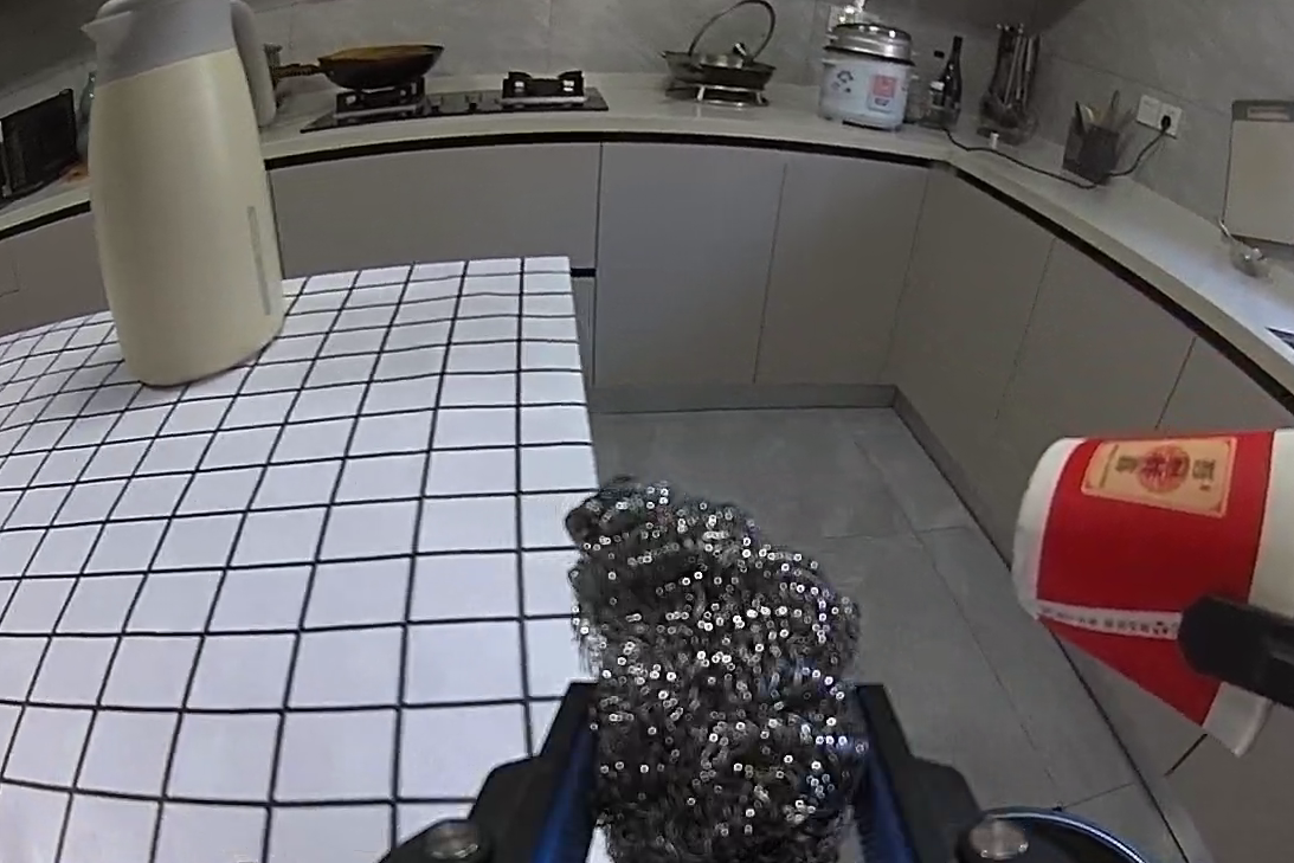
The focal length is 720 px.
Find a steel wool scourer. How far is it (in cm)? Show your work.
Location: (713, 695)
Edge pixels: (596, 703), (849, 674)
Apparent size = √((849 - 596)² + (703 - 674)²) = 255 px
True size ≈ 3.6 cm
Distance from the camera = focal length × true size / apparent size = 720 × 3.6 / 255 = 10.2 cm
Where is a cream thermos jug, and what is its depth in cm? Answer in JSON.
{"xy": [180, 186], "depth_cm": 29.8}
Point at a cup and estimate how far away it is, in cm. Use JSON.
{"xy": [1175, 559], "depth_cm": 13.8}
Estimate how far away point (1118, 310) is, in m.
1.141
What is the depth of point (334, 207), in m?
1.346
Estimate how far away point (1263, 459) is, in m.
0.127
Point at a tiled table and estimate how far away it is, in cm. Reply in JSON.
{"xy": [150, 612], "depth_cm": 23.4}
